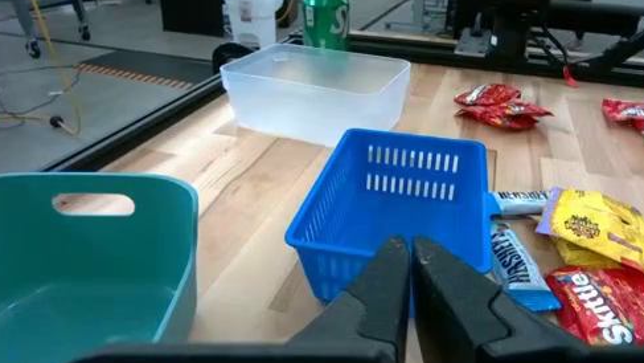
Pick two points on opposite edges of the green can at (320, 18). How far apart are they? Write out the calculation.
Physical span ≈ 6.0 cm
Edges: (303, 18), (348, 18)
Apparent span = 348 − 303 = 45 px
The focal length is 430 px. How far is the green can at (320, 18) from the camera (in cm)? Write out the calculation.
Depth = focal length × physical span ÷ apparent span = 430 × 6.0 ÷ 45 = 57.3 cm
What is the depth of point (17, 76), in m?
3.107
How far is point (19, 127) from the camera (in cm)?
241.8
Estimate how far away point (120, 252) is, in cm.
26.1
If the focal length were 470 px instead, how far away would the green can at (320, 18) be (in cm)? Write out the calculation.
Depth = focal length × physical span ÷ apparent span = 470 × 6.0 ÷ 45 = 62.7 cm
